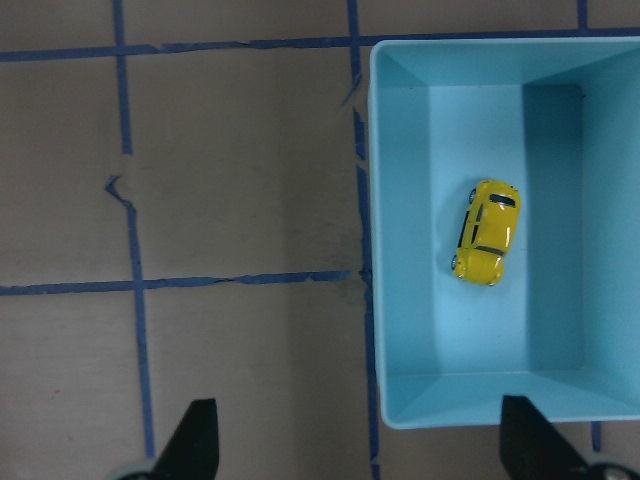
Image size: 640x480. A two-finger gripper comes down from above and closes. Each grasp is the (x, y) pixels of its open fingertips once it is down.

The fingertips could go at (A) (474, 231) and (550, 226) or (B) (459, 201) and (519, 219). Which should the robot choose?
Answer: B

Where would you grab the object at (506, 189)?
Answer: [[442, 238], [518, 236]]

